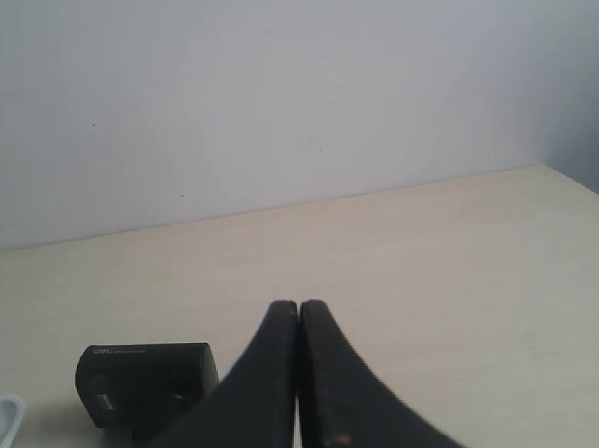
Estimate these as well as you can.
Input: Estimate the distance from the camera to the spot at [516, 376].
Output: 40.8 centimeters
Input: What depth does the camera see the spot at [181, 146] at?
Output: 68.1 centimeters
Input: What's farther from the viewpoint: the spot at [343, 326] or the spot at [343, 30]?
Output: the spot at [343, 30]
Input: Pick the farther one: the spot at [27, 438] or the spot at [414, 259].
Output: the spot at [414, 259]
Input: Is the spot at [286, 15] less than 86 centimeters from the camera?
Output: yep
